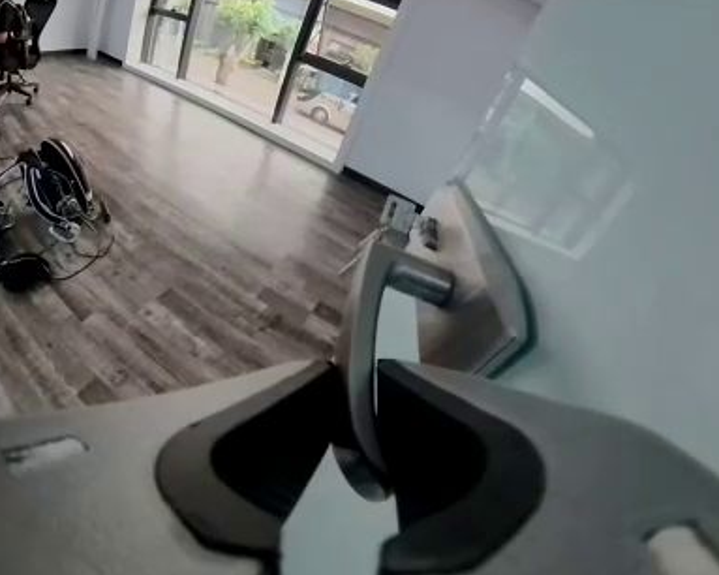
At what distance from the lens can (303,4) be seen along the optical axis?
1.906m

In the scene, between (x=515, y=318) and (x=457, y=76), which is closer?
(x=515, y=318)

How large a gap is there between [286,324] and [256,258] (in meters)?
0.426

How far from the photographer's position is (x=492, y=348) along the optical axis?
0.416 feet

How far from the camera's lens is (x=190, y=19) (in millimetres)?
2115

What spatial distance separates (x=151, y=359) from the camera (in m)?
0.937

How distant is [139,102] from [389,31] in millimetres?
2615

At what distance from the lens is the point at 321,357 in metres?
1.268

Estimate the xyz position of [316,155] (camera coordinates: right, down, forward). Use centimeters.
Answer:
(-43.3, -129.0, 256.1)

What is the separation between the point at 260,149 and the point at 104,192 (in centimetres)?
147.2

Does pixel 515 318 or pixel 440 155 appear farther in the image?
pixel 440 155

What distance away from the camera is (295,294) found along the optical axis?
4.725 feet

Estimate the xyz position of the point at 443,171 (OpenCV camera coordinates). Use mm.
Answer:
(752, -984, 2277)

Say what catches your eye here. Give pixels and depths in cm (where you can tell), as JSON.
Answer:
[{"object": "chair", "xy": [40, 8]}, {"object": "lock plate", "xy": [479, 284], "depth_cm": 13.4}, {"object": "lever handle", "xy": [370, 299], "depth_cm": 12.5}]

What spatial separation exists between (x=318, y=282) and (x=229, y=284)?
1.524 ft

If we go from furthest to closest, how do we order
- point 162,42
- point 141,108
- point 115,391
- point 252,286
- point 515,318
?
point 162,42, point 141,108, point 252,286, point 115,391, point 515,318

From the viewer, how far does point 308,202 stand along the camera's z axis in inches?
80.71

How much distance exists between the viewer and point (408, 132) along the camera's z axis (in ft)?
7.178
